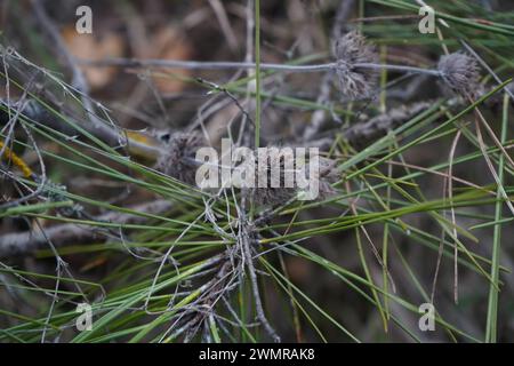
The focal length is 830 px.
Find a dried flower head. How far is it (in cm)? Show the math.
Location: (347, 66)
Opposite edges: (350, 32), (361, 97)
Apparent size = sqrt((361 - 350)**2 + (97 - 32)**2) = 66 px
Actual size ~ 2.1 cm
Distance = focal length * actual size / apparent size = 830 * 2.1 / 66 = 26.4 cm
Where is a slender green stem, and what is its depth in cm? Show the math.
Location: (497, 240)
Opposite edges: (490, 341), (506, 94)
Apparent size = sqrt((506 - 490)**2 + (341 - 94)**2) = 248 px
Actual size ~ 6.9 cm
Distance = focal length * actual size / apparent size = 830 * 6.9 / 248 = 23.1 cm
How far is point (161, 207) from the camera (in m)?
0.300
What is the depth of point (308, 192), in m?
0.236
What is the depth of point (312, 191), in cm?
23.6
